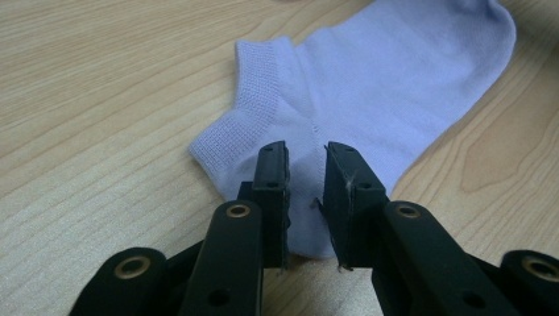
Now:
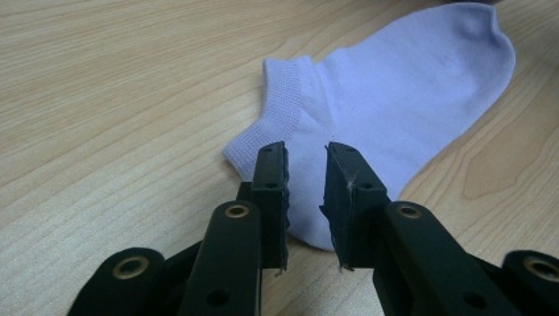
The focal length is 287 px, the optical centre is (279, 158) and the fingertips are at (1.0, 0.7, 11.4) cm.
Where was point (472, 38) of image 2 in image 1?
[468, 13]
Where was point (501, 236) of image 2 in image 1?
[504, 231]
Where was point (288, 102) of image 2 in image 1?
[263, 89]
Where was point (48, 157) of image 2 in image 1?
out of view
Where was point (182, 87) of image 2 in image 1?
[142, 77]
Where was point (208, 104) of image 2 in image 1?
[173, 95]
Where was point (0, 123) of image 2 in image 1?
out of view
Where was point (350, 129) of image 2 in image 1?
[335, 118]
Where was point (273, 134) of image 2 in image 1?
[246, 127]
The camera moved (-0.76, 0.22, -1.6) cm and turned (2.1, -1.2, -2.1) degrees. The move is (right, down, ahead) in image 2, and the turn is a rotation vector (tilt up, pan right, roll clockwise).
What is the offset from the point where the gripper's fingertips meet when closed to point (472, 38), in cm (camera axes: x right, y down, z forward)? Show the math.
In image 1: (468, 13)
Lens distortion: small
Corrected for the turn = (468, 13) rotated by (-2.1, 1.2, 2.1) degrees = (478, 31)
Shift in y = 31 − 38 = -7 px, too small to triangulate
Depth by eye ≈ 18.4 cm
Right of the camera ≈ 12.5 cm
Down from the camera ≈ -7.8 cm
Offset = (right, down, depth) − fingertips = (12.5, -7.8, 18.4) − (1.0, 0.7, 11.4) = (11.5, -8.5, 7.0) cm
Would closing now pinch that exact spot? no
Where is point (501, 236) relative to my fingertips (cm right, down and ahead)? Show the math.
In image 1: (504, 231)
Lens distortion: small
Corrected for the turn = (504, 231) rotated by (-2.1, 1.2, 2.1) degrees = (513, 252)
Shift in y = 252 − 236 = 16 px
Pixels from centre = 252 − 158 = 94 px
Depth = (focal length × move down − pixels from centre × move ahead) ÷ shift = (287 × 0.22 − 94 × (-1.6)) ÷ 16 = (63.14 − (-150.4)) ÷ 16 = 213.54 ÷ 16 = 13.3 cm
Right of the camera = (x − centre x) × depth ÷ focal length = (501 − 279) × 13.3 ÷ 287 = 10.3 cm
Down from the camera = (y − centre y) × depth ÷ focal length = (236 − 158) × 13.3 ÷ 287 = 3.6 cm
Offset = (right, down, depth) − fingertips = (10.3, 3.6, 13.3) − (1.0, 0.7, 11.4) = (9.3, 2.9, 1.9) cm
Would closing now pinch that exact spot? no
